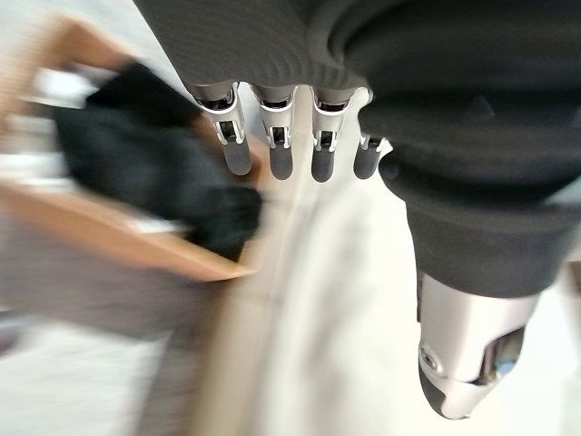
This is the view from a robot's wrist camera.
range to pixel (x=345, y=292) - 47.1 centimetres
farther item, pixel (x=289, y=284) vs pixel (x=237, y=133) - Pixel (x=289, y=284)
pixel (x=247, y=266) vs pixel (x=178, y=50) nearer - Pixel (x=178, y=50)
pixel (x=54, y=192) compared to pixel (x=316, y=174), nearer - Pixel (x=316, y=174)
